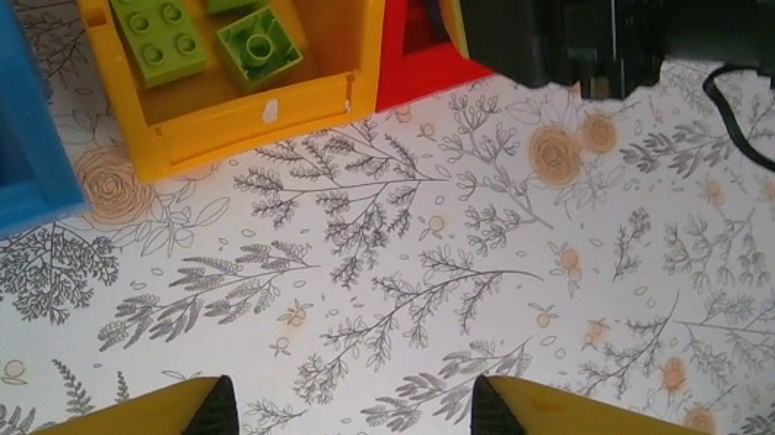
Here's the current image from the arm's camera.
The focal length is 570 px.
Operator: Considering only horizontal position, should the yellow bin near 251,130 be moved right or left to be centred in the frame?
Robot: Right.
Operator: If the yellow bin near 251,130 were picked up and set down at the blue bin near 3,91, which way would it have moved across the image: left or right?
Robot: Left.
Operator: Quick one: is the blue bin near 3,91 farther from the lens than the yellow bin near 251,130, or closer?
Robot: Closer.
